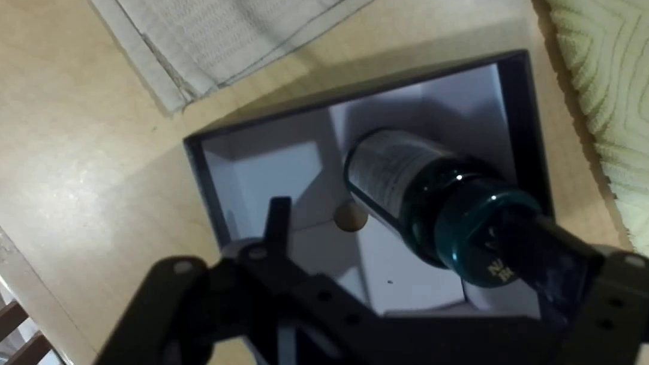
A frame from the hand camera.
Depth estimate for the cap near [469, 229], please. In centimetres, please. 15.3
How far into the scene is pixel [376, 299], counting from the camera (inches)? 10.8
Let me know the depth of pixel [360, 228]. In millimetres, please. 262
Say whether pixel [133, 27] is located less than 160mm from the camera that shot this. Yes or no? no
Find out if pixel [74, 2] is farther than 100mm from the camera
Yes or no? yes
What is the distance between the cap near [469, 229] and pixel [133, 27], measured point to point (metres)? 0.195
